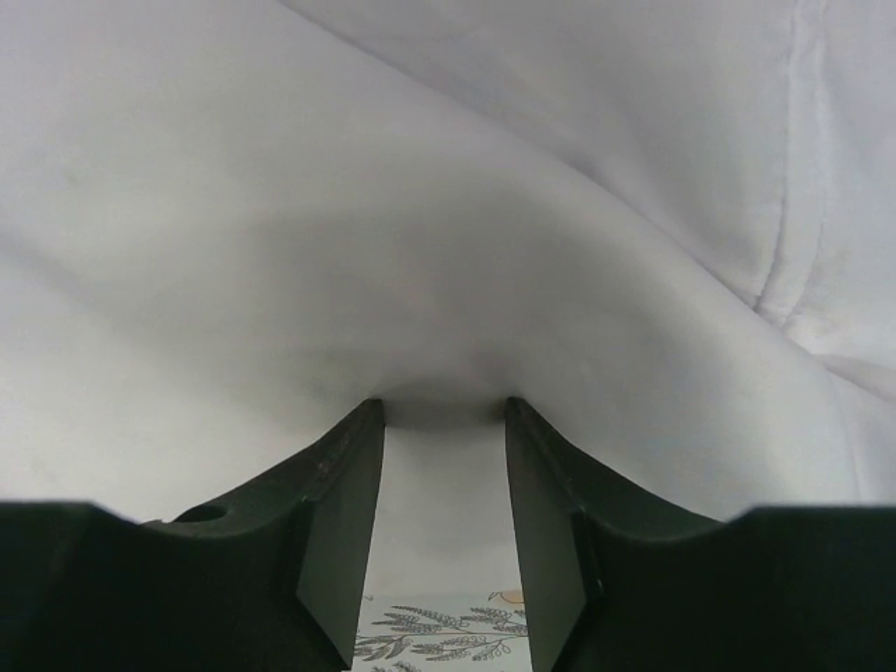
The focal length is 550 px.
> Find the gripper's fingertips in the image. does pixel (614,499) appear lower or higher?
In the image, pixel (614,499) appears lower than the gripper's fingertips.
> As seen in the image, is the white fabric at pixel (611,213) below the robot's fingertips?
No.
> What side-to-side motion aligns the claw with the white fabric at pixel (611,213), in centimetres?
Best guess: 3.8 centimetres to the right.
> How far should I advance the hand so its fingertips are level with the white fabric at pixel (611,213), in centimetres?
Looks like 2.0 centimetres.
